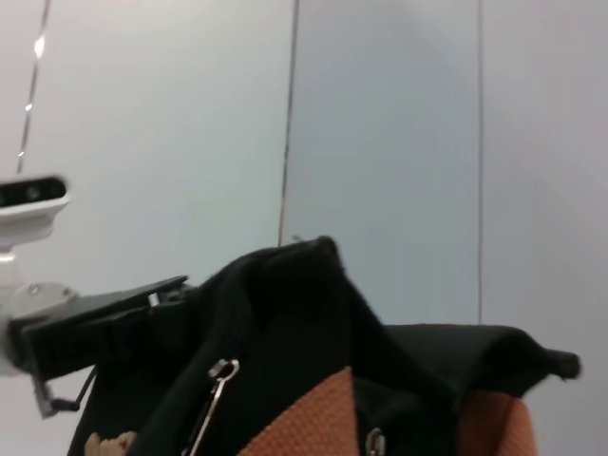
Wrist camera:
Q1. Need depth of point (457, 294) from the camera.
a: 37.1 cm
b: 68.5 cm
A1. b: 68.5 cm

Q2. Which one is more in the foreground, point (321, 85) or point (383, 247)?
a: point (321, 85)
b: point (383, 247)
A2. b: point (383, 247)

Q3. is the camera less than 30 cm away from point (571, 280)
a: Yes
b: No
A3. b: No

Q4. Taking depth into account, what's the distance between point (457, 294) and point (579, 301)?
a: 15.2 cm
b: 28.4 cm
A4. a: 15.2 cm

